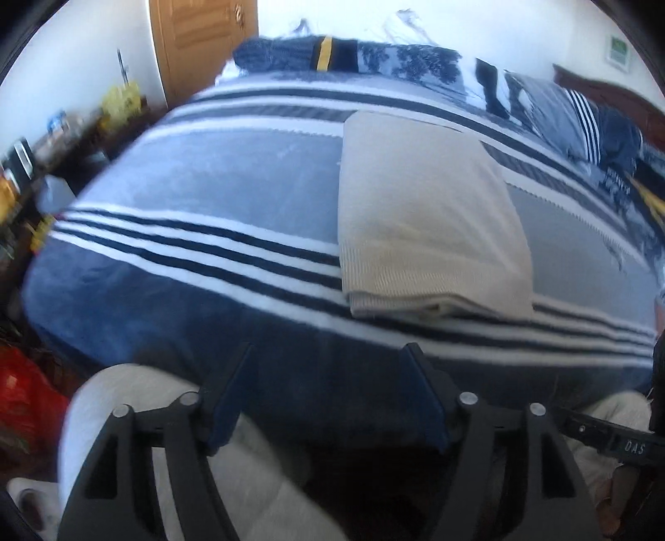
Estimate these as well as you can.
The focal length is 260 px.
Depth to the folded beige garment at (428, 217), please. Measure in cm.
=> It's roughly 23.0cm from the lens.
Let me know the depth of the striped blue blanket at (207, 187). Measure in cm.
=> The striped blue blanket at (207, 187) sits about 29.2cm away.
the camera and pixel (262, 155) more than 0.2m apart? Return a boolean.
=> true
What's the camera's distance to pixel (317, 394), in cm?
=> Approximately 17.3cm.
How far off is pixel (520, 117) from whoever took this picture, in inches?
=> Pixel (520, 117) sits about 23.2in away.
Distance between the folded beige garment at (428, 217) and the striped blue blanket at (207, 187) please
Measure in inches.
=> Just about 10.6in.
